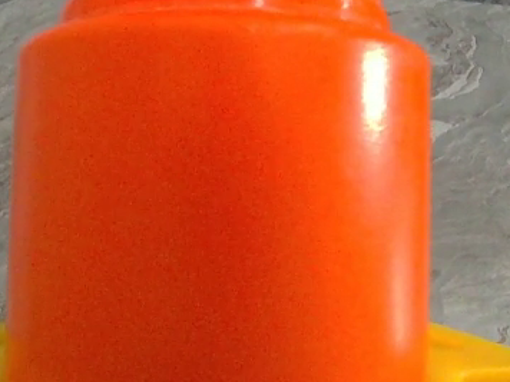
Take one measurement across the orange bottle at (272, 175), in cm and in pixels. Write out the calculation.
Physical size ≈ 4.5 cm
Edges: (14, 172), (428, 177)
Size in the image = √((428 - 14)² + (177 - 172)²) = 414 px
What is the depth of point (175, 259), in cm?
5.0
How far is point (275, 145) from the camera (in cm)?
5.1
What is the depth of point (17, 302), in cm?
5.9
